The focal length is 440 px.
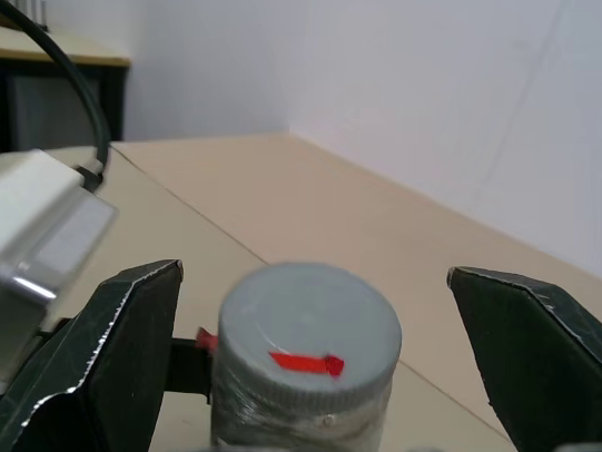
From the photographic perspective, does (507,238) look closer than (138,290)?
No

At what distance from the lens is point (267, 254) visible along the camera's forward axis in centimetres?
46.4

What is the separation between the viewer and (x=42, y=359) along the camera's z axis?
2.37 inches

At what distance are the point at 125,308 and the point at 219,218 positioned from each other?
0.448m

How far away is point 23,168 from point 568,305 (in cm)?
12.2

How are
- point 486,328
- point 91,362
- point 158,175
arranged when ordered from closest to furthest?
point 91,362 → point 486,328 → point 158,175

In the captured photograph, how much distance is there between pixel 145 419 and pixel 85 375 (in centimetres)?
2.2

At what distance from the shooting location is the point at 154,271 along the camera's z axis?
0.286 feet

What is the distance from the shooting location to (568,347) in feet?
0.218

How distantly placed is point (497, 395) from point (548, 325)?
22mm

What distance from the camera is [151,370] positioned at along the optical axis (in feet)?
0.260

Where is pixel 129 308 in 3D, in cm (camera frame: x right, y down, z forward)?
(-2.8, 1.3, 7.0)

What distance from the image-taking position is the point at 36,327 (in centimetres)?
10.3

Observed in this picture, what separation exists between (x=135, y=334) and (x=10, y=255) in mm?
45

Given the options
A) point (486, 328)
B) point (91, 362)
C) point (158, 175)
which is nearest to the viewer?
point (91, 362)

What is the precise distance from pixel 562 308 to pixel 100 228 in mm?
105

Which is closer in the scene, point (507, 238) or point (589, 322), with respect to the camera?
point (589, 322)

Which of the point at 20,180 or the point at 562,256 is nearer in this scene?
the point at 20,180

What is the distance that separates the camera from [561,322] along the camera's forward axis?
6.9cm

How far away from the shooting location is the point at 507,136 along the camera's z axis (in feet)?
2.215

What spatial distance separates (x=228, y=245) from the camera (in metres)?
0.463

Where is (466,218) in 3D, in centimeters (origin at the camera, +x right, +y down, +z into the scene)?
(26.8, -1.2, 72.2)

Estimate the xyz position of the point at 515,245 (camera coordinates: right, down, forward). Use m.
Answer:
(0.321, 0.029, 0.668)
